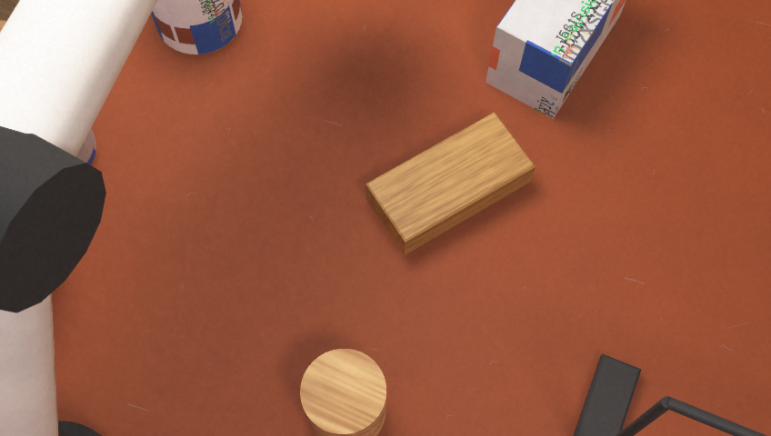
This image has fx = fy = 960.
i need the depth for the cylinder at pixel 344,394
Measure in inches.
25.3 in

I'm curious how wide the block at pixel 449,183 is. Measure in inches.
2.4 in

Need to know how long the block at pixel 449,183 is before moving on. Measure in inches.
4.8 in

